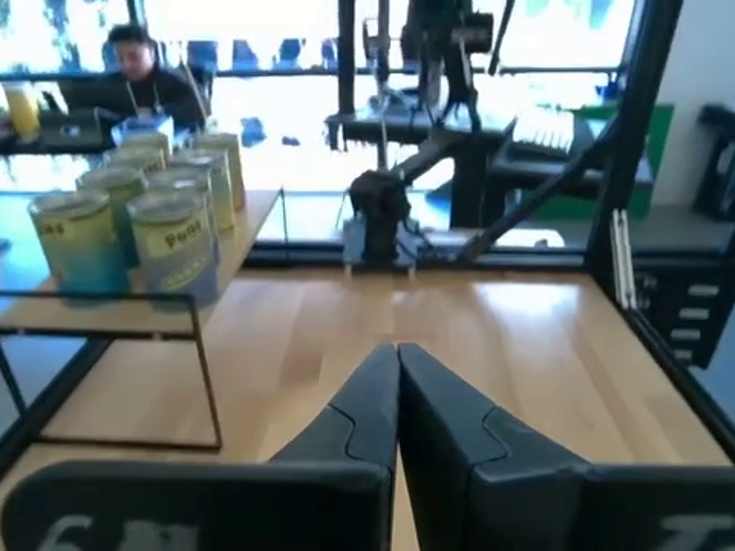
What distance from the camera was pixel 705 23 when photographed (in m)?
2.895

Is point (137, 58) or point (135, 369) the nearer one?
point (135, 369)

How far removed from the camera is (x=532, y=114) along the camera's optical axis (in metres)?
1.440

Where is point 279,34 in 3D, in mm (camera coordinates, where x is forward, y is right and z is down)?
(3134, -564, -1534)

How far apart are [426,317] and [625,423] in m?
0.282

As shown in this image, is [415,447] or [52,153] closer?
[415,447]

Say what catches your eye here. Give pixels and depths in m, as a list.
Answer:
- cans (143, 215): 0.414 m
- person (135, 61): 2.362 m

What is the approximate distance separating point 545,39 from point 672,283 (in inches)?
110.86

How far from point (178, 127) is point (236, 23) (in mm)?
1140

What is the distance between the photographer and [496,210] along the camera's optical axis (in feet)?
3.876

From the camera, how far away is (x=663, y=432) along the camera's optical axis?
0.529 meters

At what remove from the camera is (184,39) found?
3.119 meters

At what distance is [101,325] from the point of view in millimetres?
433

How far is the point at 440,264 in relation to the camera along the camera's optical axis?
33.47 inches

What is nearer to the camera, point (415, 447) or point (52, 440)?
point (415, 447)

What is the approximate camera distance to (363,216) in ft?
2.741

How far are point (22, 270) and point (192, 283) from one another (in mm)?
2837

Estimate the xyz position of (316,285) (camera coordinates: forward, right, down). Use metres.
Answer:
(0.803, -0.084, 0.016)
